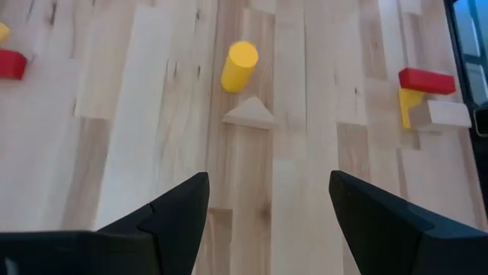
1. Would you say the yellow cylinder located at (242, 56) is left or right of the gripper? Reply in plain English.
Hmm, left.
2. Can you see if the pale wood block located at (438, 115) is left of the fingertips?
Nope.
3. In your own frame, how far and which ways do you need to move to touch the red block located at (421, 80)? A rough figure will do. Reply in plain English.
The red block located at (421, 80) is 22 centimeters to the right, 2 centimeters up and 23 centimeters forward.
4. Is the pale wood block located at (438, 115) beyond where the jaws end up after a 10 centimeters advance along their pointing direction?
Yep.
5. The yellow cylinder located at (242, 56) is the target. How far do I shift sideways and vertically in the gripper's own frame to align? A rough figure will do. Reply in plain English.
The alignment correction needed for the yellow cylinder located at (242, 56) in gripper coordinates is 1 centimeter to the left and 5 centimeters up.
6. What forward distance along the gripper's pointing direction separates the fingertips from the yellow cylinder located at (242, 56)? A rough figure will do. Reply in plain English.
Roughly 16 centimeters.
